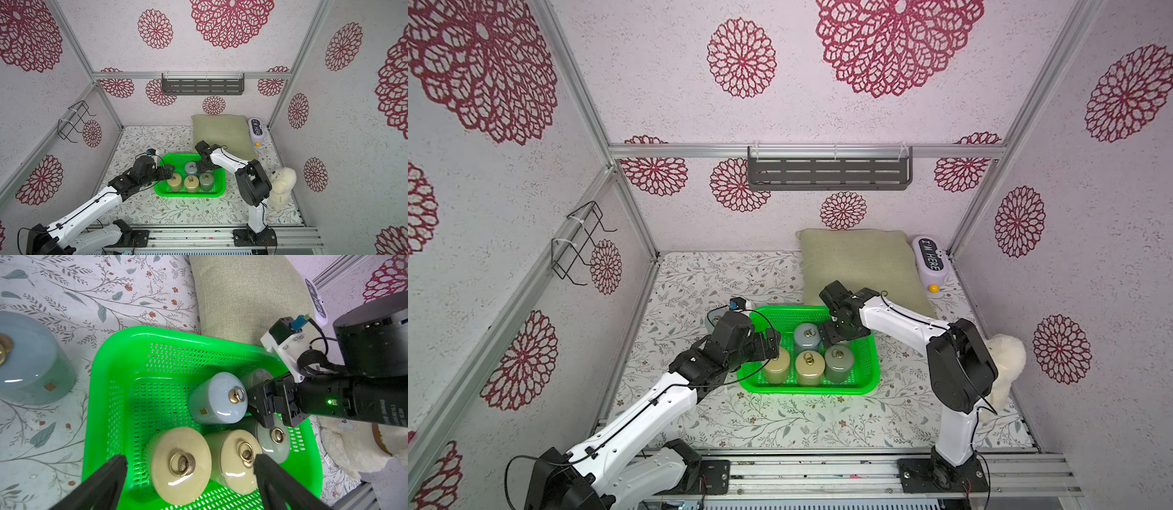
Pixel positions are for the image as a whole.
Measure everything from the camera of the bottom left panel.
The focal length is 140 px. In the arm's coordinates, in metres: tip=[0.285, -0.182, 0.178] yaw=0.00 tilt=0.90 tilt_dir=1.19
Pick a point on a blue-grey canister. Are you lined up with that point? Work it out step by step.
Blue-grey canister: at (33, 361)
Going straight down, the gripper lands at: (165, 452)
Gap right in the picture ≈ -0.138 m
Gap up in the picture ≈ 0.082 m
Picture right, in the arm's axes = (cos(yaw), sin(yaw)) = (cos(0.00), sin(0.00)) = (1.000, 0.000)
Picture up, in the arm's axes = (-sin(yaw), cos(yaw)) = (0.000, 1.000)
Move = gap right · picture right + gap up · picture up = -0.138 · (1.000, 0.000) + 0.082 · (0.000, 1.000) = (-0.138, 0.082) m
Target = tip + move = (0.285, -0.182) + (-0.138, 0.082) = (0.147, -0.100) m
Distance to move = √((-0.138)² + 0.082²) = 0.161 m
Lined up (within 0.02 m)? 0.161 ≥ 0.02, so no
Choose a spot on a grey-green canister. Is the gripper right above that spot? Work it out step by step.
Grey-green canister: at (254, 377)
Going straight down, the gripper lands at: (165, 452)
Gap right in the picture ≈ 0.168 m
Gap up in the picture ≈ 0.114 m
Picture right, in the arm's axes = (cos(yaw), sin(yaw)) = (cos(0.00), sin(0.00)) = (1.000, 0.000)
Picture up, in the arm's axes = (-sin(yaw), cos(yaw)) = (0.000, 1.000)
Move = gap right · picture right + gap up · picture up = 0.168 · (1.000, 0.000) + 0.114 · (0.000, 1.000) = (0.168, 0.114) m
Target = tip + move = (0.285, -0.182) + (0.168, 0.114) = (0.453, -0.068) m
Distance to move = √(0.168² + 0.114²) = 0.203 m
Lined up (within 0.02 m)? 0.203 ≥ 0.02, so no
